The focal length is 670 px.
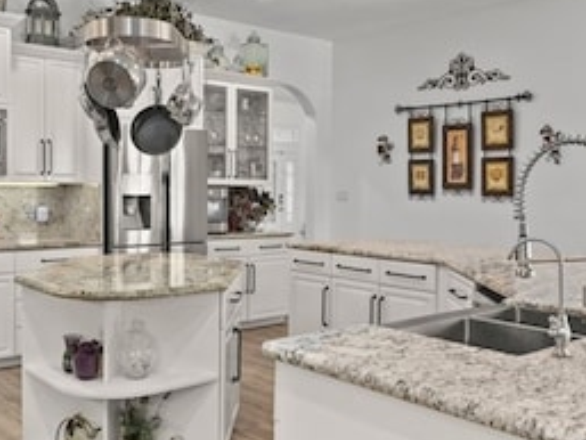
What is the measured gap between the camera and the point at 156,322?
9.42 feet

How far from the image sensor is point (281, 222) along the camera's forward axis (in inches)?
312

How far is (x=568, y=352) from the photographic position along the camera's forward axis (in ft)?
5.83

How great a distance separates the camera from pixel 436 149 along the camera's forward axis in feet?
21.5

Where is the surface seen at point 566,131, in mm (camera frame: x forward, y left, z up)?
(5810, -2149, 738)

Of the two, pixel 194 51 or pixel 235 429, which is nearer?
pixel 235 429

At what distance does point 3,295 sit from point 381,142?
4.02 meters

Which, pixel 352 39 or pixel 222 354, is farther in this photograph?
pixel 352 39

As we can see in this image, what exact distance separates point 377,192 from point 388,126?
0.67 m

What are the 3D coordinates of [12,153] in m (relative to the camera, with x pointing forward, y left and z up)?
(4.54, 2.01, 0.47)

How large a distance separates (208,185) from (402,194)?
6.76 ft

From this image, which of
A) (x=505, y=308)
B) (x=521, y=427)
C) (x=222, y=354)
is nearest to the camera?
(x=521, y=427)

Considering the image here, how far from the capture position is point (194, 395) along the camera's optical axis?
2952mm

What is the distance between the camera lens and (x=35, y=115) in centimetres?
467

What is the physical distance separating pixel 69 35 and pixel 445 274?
3344 mm

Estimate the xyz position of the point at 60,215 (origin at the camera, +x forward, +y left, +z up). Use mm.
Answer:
(5266, 1904, 39)

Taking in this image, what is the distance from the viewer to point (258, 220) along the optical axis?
647cm

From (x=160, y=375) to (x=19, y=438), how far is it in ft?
3.37

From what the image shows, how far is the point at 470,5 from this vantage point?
240 inches

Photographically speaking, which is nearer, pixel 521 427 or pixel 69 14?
pixel 521 427

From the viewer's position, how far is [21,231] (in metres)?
5.02

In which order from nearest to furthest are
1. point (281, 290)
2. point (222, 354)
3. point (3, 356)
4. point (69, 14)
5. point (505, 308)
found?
point (505, 308), point (222, 354), point (3, 356), point (69, 14), point (281, 290)

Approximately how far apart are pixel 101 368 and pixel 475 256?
2.35 meters
